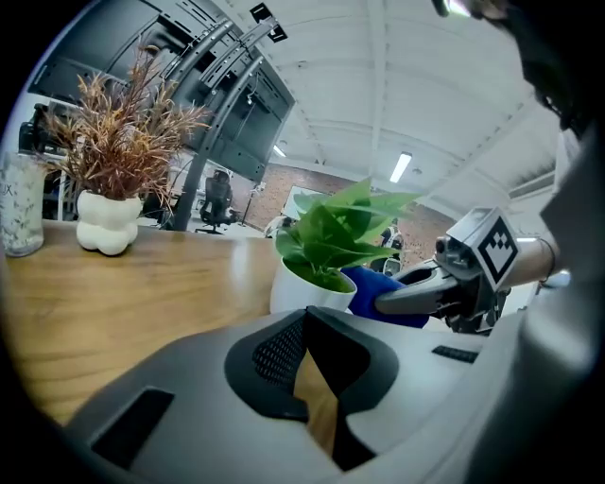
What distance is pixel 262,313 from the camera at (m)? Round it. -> Approx. 0.18 meters
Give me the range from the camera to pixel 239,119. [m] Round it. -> Approx. 0.51 meters
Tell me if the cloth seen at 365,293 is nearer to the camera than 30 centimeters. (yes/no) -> Yes
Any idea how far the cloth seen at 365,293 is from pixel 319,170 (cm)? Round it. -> Approx. 384 centimeters
